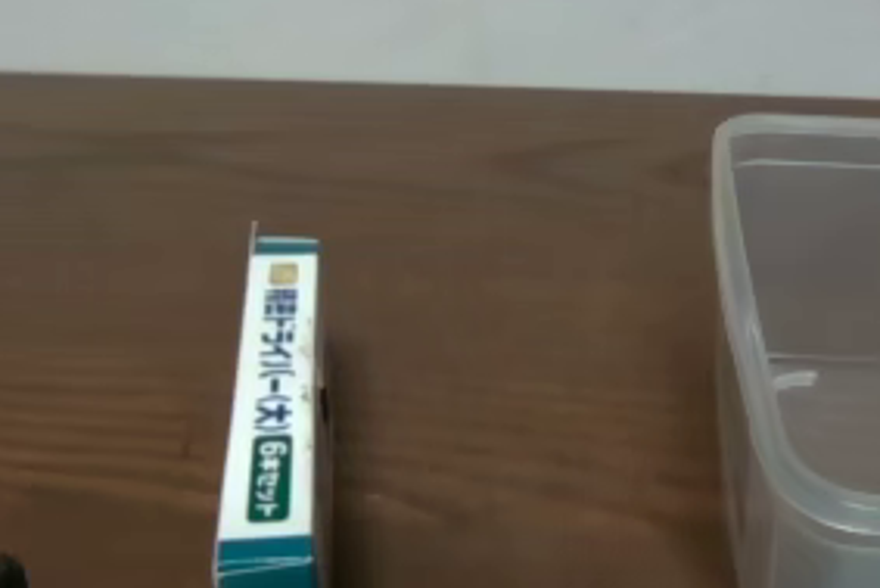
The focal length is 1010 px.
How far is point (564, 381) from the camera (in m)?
0.387
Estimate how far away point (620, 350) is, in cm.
40.5
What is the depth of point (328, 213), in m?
0.492
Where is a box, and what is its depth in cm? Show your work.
Pixel: (268, 564)
Endpoints: (222, 503), (328, 504)
Size in the image = √((328 - 222)² + (504 - 503)²) = 106 px
Physical size ≈ 2.4 cm
Depth = focal length × physical size / size in the image = 1010 × 2.4 / 106 = 22.9 cm
